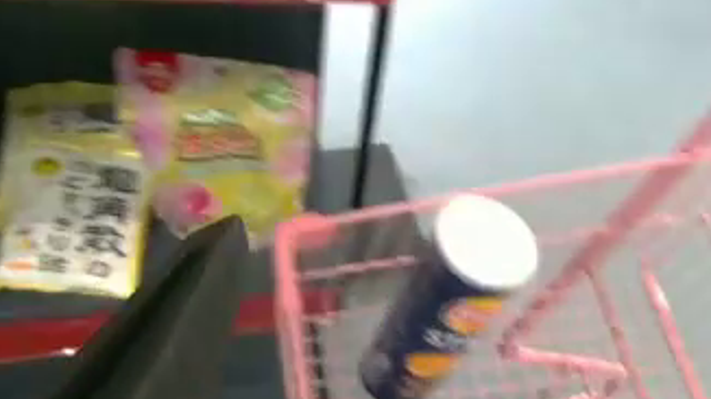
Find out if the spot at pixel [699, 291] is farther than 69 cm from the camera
yes

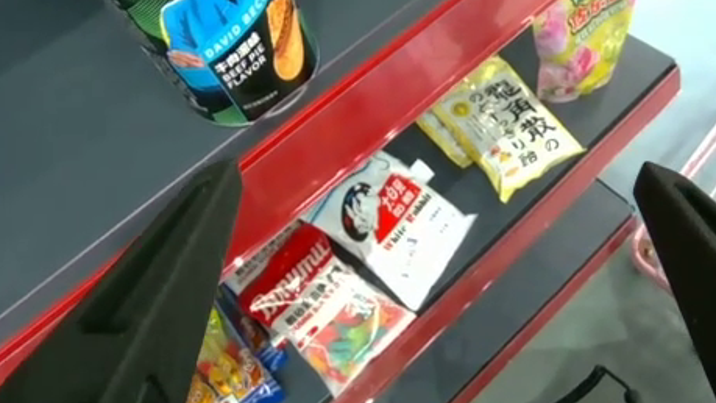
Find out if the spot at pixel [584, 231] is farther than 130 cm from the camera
no

